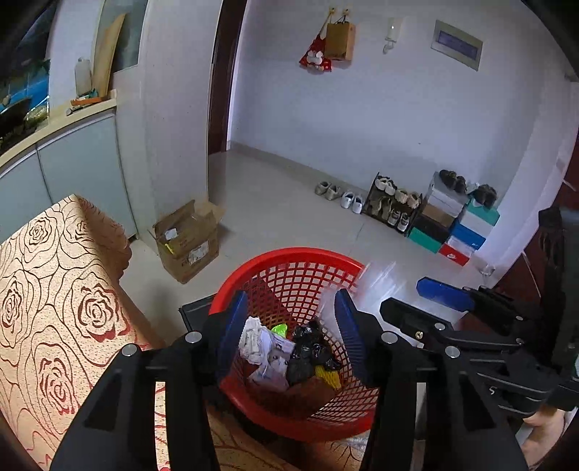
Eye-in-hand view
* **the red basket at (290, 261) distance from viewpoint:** 0.26 meters
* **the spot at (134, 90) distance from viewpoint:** 0.48 meters
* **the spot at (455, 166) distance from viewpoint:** 1.25 meters
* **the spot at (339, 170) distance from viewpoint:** 1.79 meters
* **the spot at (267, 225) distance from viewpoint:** 1.34 meters
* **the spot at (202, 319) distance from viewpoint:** 0.35 meters
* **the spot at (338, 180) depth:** 1.84 meters
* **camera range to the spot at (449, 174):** 1.18 meters
